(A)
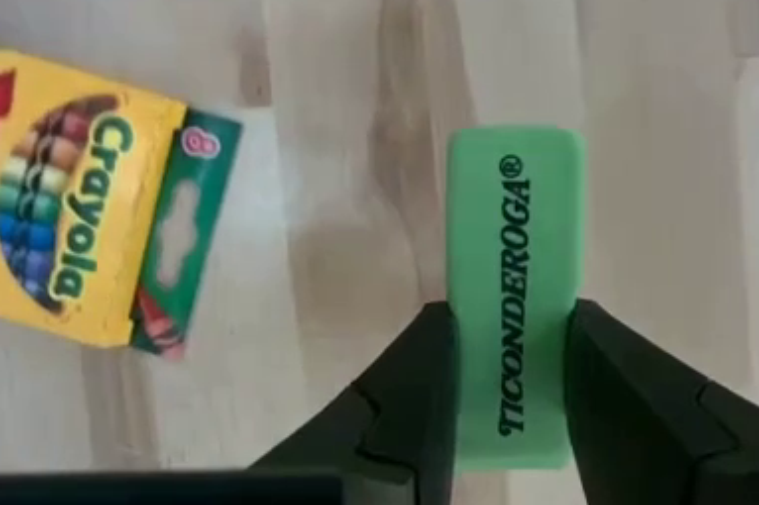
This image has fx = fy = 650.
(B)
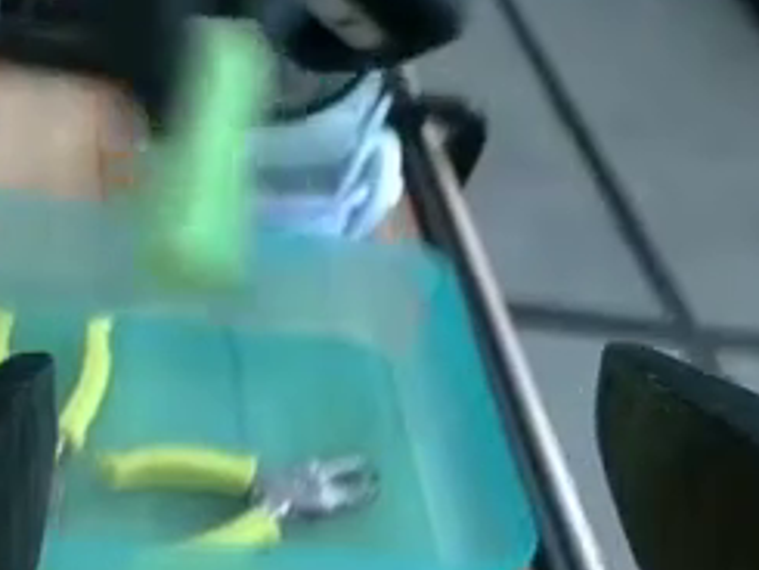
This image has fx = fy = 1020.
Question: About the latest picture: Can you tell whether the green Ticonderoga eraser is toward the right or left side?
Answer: left

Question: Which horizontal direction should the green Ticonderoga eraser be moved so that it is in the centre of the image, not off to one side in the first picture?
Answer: left

